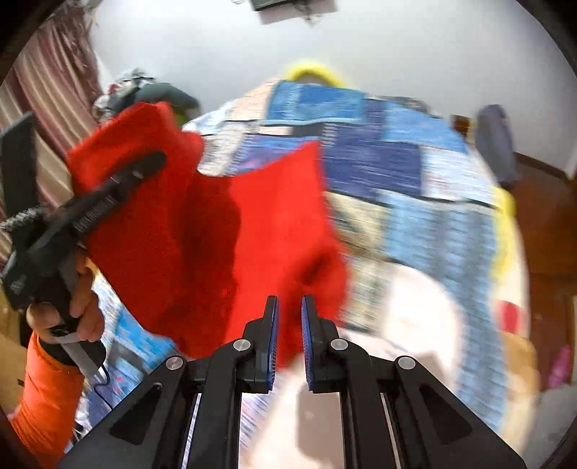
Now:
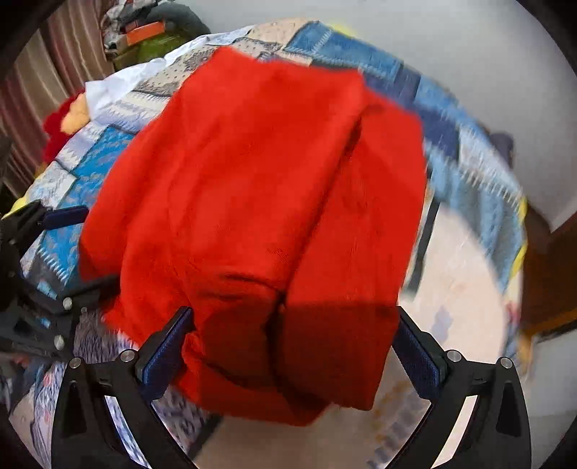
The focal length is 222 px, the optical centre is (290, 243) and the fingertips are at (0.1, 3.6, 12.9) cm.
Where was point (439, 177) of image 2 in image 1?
[395, 228]
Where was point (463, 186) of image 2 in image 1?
[423, 221]
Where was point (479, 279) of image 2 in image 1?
[434, 313]
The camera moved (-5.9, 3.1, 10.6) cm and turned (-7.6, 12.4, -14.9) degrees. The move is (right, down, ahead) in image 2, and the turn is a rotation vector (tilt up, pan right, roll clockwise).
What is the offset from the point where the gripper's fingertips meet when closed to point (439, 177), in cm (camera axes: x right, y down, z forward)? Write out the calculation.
Same point in image 1: (395, 228)
Lens distortion: too large to triangulate
Estimated depth ≈ 18.1 cm
Right of the camera ≈ 15.0 cm
Down from the camera ≈ -6.7 cm
From the fingertips = (right, down, depth) − fingertips = (15.0, -6.7, 18.1) − (0.1, 3.6, 12.9) = (14.9, -10.3, 5.2) cm
Between the fingers? no
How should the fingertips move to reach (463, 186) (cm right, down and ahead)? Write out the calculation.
Same point in image 1: (423, 221)
Lens distortion: too large to triangulate
Estimated depth ≈ 18.0 cm
Right of the camera ≈ 18.6 cm
Down from the camera ≈ -6.1 cm
From the fingertips = (right, down, depth) − fingertips = (18.6, -6.1, 18.0) − (0.1, 3.6, 12.9) = (18.5, -9.7, 5.1) cm
Between the fingers? no
